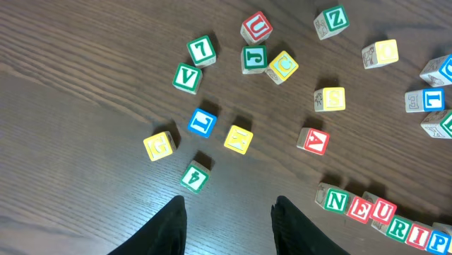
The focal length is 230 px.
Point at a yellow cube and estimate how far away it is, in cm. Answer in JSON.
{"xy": [237, 142], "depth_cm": 29.9}
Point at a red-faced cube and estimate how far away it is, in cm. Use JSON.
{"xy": [256, 29], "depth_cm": 29.8}
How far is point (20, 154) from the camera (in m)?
0.316
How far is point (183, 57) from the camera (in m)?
0.325
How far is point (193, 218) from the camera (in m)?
0.328
